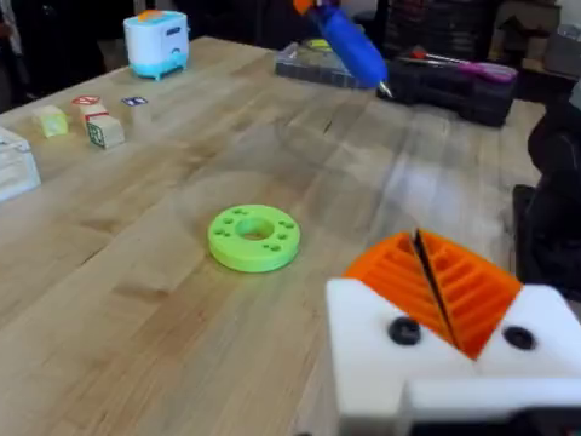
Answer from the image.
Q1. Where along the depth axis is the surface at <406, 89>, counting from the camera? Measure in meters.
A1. 0.773

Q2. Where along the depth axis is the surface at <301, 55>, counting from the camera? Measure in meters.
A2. 0.843

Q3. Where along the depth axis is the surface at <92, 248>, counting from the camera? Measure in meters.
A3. 0.419

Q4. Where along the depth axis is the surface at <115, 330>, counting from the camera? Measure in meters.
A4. 0.345

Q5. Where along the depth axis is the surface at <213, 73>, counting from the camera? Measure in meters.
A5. 0.846

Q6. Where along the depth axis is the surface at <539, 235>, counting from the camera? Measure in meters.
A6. 0.454

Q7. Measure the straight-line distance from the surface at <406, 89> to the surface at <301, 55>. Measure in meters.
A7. 0.212

